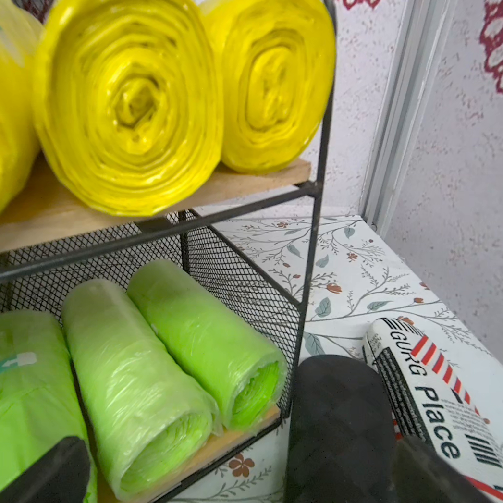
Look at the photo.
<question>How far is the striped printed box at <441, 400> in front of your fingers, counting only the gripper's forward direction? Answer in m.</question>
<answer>0.084 m</answer>
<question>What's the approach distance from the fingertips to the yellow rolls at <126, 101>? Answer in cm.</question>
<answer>2.4 cm</answer>
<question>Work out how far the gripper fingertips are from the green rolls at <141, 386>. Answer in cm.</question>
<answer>9.6 cm</answer>
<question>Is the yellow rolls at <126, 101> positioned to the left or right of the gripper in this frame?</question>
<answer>left</answer>
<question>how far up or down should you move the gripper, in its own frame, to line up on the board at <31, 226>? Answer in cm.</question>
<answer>up 5.9 cm</answer>
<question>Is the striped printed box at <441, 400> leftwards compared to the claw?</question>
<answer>no</answer>
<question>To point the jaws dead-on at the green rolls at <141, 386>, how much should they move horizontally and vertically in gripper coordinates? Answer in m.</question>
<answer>left 0.054 m and down 0.041 m</answer>
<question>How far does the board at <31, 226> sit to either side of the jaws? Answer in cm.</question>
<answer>left 5.7 cm</answer>
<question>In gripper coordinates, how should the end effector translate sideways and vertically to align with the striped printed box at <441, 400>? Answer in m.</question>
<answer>right 0.124 m and down 0.068 m</answer>
